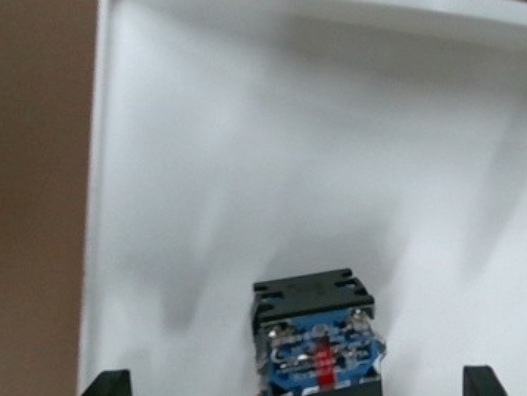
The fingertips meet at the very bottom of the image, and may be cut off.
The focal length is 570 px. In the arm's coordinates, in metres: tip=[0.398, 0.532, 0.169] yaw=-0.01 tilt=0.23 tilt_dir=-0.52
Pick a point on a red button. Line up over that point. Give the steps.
Red button: pixel (320, 382)
Where the gripper would land: (298, 378)
Gap right in the image: about 0.006 m
Gap up in the image: about 0.000 m
Image right, in the arm's axes = (cos(yaw), sin(yaw)) = (cos(-0.01), sin(-0.01)) = (1.000, -0.010)
Image up, in the arm's axes = (-sin(yaw), cos(yaw)) = (0.010, 1.000)
Move = gap right * image right + gap up * image up = 0.006 * (1.000, -0.010) + 0.000 * (0.010, 1.000) = (0.006, 0.000) m
New position = tip + move = (0.398, 0.532) + (0.006, 0.000) = (0.404, 0.532) m
Distance to move = sqrt(0.006^2 + 0.000^2) = 0.006 m
Lined up to begin with (within 0.02 m)? 0.006 < 0.02, so yes
